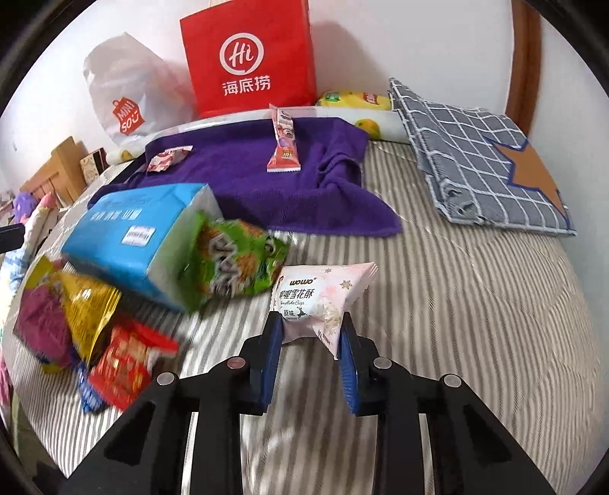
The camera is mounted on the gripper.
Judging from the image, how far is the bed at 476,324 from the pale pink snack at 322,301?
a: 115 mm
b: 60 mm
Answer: a
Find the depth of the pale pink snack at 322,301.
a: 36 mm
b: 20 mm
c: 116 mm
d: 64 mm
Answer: c
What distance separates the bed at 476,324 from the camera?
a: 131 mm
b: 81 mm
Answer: a
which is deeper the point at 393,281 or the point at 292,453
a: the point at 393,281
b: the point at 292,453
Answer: a
